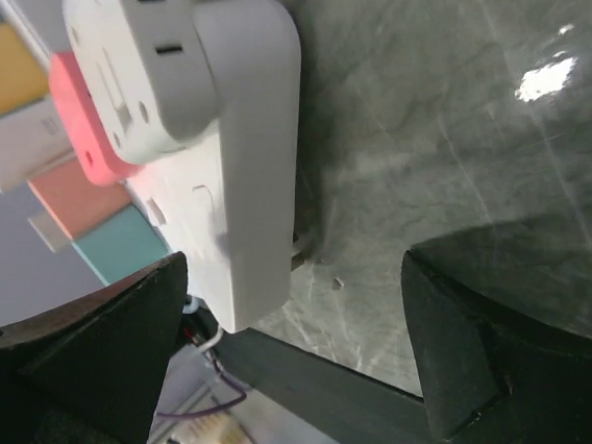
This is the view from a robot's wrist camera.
### If I'm looking through this camera, how far away is the surface at <466, 437>?
(1) 18 cm
(2) 9 cm
(3) 6 cm
(4) 12 cm
(2) 9 cm

### If I'm looking through this camera, how far away is the surface at <458, 126>?
(1) 10 cm
(2) 2 cm
(3) 5 cm
(1) 10 cm

### If I'm looking through this camera, how far away is the surface at <461, 195>?
(1) 8 cm
(2) 11 cm
(3) 17 cm
(2) 11 cm

